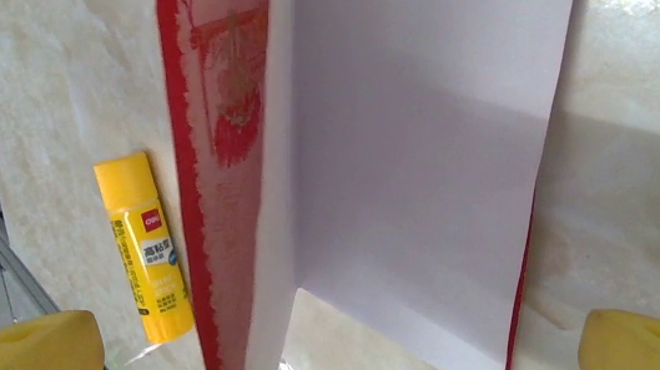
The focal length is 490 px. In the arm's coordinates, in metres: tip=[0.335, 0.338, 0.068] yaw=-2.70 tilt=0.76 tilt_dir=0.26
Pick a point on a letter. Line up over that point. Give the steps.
Letter: pixel (426, 145)
Where the gripper would land: (480, 233)
Error right in the picture: about -0.019 m
Error up in the picture: about 0.021 m
Picture right, in the arm's axes = (cos(yaw), sin(yaw)) = (cos(-2.70), sin(-2.70)) = (-0.904, -0.427)
Picture up, in the arm's axes = (-sin(yaw), cos(yaw)) = (0.427, -0.904)
Move = error right * picture right + error up * picture up = -0.019 * (-0.904, -0.427) + 0.021 * (0.427, -0.904) = (0.026, -0.011) m
Goal = tip + move = (0.335, 0.338) + (0.026, -0.011) = (0.361, 0.327) m
Distance to move = sqrt(0.026^2 + (-0.011)^2) = 0.028 m
Lined up already (within 0.02 m)? 0.028 >= 0.02, so no
